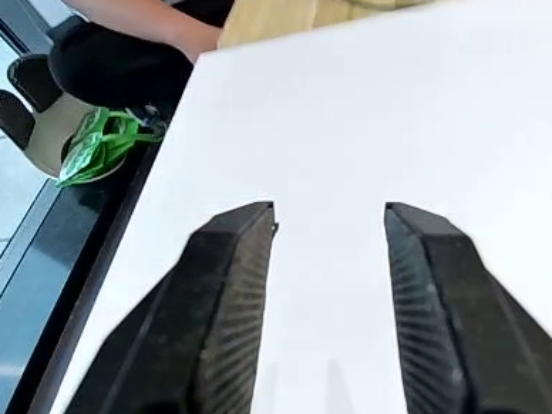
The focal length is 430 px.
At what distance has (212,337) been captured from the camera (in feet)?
0.202

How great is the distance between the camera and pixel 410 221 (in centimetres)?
7.9

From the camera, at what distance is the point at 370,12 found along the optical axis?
0.442m

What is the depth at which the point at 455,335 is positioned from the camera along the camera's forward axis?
0.056 metres

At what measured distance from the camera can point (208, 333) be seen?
0.061 m

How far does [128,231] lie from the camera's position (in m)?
0.350

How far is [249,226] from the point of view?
7.9 cm

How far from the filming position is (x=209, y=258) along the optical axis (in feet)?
0.235

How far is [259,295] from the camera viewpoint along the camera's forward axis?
0.083 m
